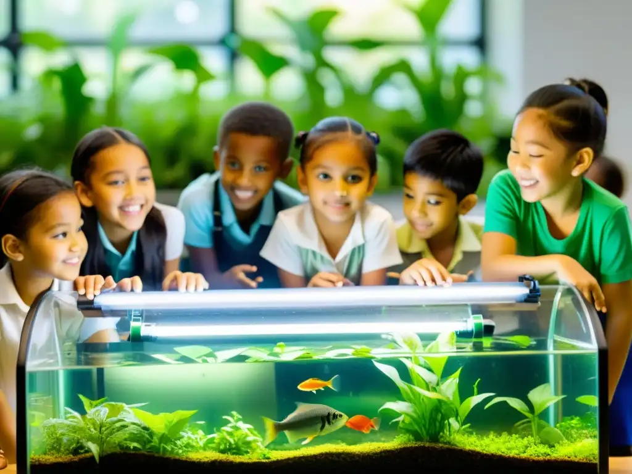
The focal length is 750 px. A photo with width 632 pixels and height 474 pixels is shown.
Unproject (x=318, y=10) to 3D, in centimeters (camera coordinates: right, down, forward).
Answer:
(1, -80, 267)

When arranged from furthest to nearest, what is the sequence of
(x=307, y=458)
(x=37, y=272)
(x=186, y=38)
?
(x=186, y=38), (x=37, y=272), (x=307, y=458)

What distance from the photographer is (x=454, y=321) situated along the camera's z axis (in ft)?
7.14

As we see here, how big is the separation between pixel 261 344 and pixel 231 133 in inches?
33.7

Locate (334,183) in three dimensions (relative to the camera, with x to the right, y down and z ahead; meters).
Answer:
(0.06, -0.18, 2.54)

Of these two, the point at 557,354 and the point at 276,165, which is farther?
the point at 276,165

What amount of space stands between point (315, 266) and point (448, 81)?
84cm

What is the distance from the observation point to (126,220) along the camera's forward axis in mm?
2523

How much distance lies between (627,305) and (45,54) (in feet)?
7.20

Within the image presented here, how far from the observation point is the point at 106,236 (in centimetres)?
252

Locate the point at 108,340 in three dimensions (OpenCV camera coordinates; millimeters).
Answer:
(-573, 288, 2082)

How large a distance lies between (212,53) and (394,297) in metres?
1.32

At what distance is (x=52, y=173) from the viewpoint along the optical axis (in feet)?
8.21

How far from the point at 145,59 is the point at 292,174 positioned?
71 centimetres

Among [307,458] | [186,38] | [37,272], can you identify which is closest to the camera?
[307,458]

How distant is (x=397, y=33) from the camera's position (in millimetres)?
2916

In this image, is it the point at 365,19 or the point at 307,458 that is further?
the point at 365,19

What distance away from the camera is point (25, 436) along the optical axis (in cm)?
192

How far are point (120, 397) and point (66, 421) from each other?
0.16 m

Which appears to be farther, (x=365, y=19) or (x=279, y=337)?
(x=365, y=19)

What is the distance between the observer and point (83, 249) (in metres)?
2.46

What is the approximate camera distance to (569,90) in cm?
253

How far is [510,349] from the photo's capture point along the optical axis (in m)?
2.05
